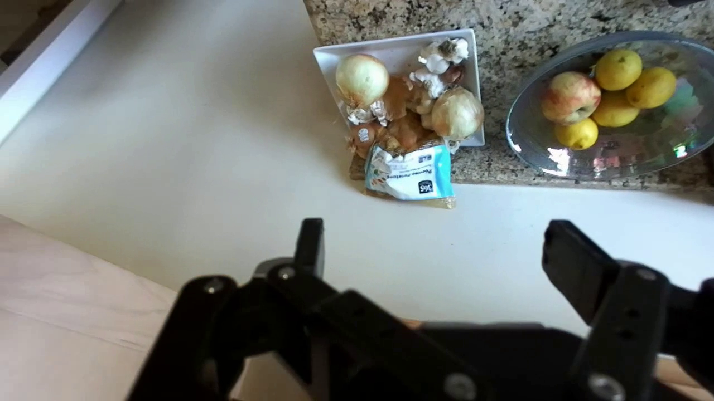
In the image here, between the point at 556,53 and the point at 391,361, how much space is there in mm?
707

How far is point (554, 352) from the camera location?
88 millimetres

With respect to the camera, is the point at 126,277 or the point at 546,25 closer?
the point at 126,277

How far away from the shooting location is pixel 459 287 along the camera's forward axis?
2.417ft

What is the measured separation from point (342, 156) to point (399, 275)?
1.086 ft

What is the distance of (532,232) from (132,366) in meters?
0.66

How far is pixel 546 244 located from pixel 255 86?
3.740ft

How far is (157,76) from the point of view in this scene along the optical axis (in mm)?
1347

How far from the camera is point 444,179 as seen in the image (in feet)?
2.62

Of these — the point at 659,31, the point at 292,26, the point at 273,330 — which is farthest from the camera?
the point at 292,26

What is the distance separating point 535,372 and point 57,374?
34.4 centimetres

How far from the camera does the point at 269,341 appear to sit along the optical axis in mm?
116

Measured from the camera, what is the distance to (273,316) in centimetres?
11.3

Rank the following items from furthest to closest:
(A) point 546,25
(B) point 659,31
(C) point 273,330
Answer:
(A) point 546,25
(B) point 659,31
(C) point 273,330

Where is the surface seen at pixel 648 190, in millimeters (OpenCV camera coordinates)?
(522, -19, 740)

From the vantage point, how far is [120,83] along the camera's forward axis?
1.38m

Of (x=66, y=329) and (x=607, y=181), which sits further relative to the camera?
(x=607, y=181)

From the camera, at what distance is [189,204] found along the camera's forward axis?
1010 mm

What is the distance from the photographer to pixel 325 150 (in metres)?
0.98

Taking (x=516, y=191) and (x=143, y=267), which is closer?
(x=516, y=191)

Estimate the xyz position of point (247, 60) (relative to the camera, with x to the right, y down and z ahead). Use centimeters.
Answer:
(-34.6, -43.0, 125.2)

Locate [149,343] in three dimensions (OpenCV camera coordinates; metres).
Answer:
(-0.178, 0.121, 0.345)

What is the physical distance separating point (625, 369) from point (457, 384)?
1.22 inches
